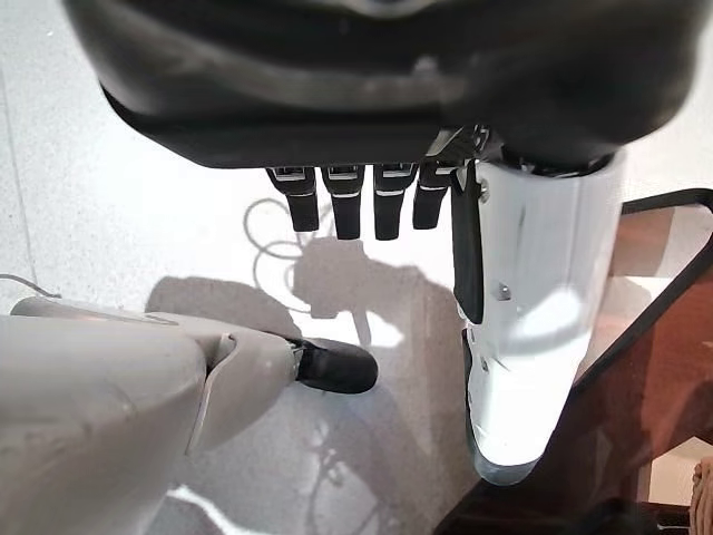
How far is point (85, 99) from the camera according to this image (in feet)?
1.59

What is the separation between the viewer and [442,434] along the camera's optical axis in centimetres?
50.0

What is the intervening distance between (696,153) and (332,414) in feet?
2.31

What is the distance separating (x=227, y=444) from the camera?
17.58 inches

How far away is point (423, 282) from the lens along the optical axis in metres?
0.53

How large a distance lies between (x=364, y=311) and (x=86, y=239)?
369 mm

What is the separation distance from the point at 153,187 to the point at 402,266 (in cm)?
35.8

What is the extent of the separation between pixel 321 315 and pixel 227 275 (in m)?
0.14

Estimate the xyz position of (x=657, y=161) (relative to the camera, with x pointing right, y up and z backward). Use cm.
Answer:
(47.6, 16.5, -59.1)

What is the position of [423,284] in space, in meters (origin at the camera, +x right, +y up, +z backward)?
(0.084, -0.034, -0.533)

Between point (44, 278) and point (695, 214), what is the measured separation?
62.5cm

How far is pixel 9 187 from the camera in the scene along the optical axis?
0.45 metres

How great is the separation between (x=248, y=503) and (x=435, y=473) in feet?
0.79

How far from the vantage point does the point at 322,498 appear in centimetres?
45.7

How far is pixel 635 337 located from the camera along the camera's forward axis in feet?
0.72

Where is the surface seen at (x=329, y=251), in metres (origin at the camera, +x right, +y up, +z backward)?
(-0.054, 0.015, -0.512)

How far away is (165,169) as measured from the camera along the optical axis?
48.9 cm

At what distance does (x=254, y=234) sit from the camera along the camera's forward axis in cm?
49.5
